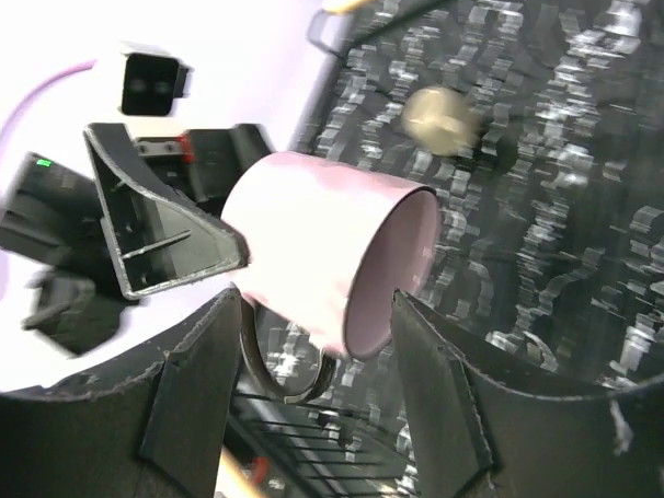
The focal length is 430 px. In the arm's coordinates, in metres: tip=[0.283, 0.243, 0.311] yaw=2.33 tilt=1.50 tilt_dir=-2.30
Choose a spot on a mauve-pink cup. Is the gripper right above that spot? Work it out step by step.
Mauve-pink cup: pixel (339, 234)
Where the gripper would land: (618, 416)
Offset right in the image ≈ 0.001 m
Offset up in the image ≈ 0.033 m
Image right, in the arm's axes = (cos(yaw), sin(yaw)) = (cos(2.33), sin(2.33)) = (-0.688, 0.725)
Image up, in the arm's axes = (-sin(yaw), cos(yaw)) = (-0.725, -0.688)
Move = offset right × image right + offset up × image up = 0.001 × (-0.688, 0.725) + 0.033 × (-0.725, -0.688) = (-0.025, -0.022) m
New position = tip + move = (0.283, 0.243) + (-0.025, -0.022) = (0.258, 0.221) m
Length of the move = √((-0.025)² + (-0.022)²) = 0.033 m
Lined up (within 0.02 m)? 0.033 ≥ 0.02, so no
